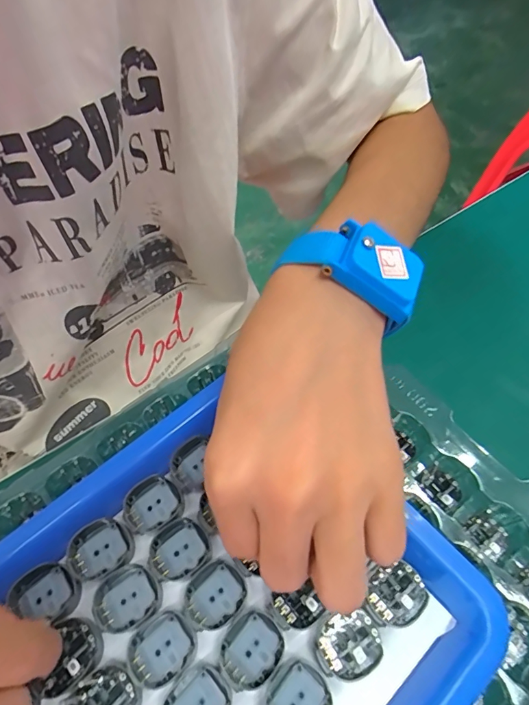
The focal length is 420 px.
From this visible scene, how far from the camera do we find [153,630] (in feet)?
0.622

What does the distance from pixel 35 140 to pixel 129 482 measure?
17.0 centimetres

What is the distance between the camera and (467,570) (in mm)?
188

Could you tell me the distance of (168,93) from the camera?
0.722 ft

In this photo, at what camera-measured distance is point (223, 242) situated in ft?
0.934

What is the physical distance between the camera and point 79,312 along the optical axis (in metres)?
0.261

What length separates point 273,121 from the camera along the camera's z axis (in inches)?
9.75

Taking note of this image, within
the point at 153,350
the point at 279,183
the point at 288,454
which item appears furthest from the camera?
the point at 153,350

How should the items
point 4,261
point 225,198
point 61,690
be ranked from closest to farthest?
1. point 61,690
2. point 4,261
3. point 225,198

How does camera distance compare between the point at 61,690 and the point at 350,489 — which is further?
the point at 61,690

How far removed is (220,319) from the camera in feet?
1.264

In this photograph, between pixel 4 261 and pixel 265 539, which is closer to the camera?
pixel 265 539

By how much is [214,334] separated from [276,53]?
0.746ft

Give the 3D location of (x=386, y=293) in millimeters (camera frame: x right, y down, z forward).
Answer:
(46, -22, 159)

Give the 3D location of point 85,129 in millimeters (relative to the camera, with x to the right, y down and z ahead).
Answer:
(-82, -103, 193)

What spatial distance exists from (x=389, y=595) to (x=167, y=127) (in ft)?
0.877

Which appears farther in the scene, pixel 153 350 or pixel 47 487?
pixel 153 350

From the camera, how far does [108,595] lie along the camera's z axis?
196mm

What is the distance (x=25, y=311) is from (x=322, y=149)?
8.10 inches

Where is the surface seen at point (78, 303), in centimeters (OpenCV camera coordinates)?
(-11.4, -3.0, 25.7)

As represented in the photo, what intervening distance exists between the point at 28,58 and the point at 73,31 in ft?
0.071

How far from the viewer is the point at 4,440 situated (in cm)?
29.6

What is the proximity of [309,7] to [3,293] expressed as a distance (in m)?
0.221
